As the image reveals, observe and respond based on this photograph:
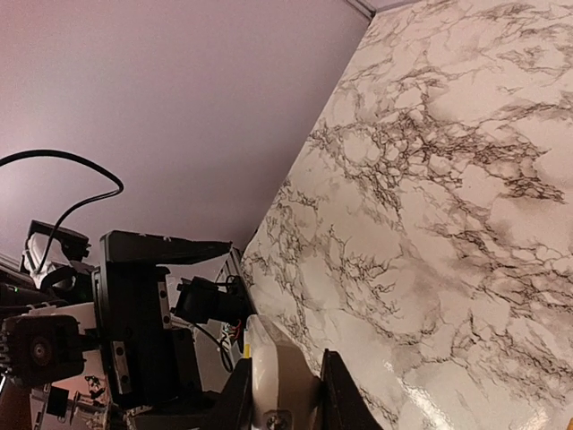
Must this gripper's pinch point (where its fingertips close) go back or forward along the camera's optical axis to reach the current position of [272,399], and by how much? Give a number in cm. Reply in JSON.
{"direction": "back", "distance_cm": 2.3}

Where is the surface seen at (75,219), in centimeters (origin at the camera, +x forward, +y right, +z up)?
(65.0, -50.4, -1.5)

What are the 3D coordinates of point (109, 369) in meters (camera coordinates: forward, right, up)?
(0.165, -0.113, -0.104)

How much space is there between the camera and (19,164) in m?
0.555

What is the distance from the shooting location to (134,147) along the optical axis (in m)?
0.642

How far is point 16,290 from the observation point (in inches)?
6.87

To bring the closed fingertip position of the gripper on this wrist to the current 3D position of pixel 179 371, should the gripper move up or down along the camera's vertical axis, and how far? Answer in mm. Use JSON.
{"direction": "down", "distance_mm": 61}

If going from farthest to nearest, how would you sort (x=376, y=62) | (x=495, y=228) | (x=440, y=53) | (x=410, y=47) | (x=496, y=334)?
1. (x=376, y=62)
2. (x=410, y=47)
3. (x=440, y=53)
4. (x=495, y=228)
5. (x=496, y=334)

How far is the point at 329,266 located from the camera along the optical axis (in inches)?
17.63

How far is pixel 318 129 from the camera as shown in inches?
25.61

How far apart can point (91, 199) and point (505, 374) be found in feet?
2.633

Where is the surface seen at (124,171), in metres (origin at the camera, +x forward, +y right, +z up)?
(0.651, -0.361, 0.096)

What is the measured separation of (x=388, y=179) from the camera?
0.409 meters

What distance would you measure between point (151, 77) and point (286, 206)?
0.416 metres

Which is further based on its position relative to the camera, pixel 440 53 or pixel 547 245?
pixel 440 53

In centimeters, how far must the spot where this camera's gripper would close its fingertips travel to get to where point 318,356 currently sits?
33.4

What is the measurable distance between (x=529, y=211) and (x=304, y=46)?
641mm

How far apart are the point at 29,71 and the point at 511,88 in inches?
35.14

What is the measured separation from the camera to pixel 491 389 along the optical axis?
18.8 centimetres

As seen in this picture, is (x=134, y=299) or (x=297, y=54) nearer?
(x=134, y=299)

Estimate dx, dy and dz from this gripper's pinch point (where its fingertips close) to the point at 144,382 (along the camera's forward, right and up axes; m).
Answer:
(0.078, -0.092, -0.062)

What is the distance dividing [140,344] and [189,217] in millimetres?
578

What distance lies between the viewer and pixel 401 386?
267 mm

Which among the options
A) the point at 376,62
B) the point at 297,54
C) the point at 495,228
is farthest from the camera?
the point at 297,54

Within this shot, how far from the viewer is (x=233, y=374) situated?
0.080m

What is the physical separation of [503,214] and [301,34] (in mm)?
634

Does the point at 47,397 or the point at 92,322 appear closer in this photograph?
the point at 92,322
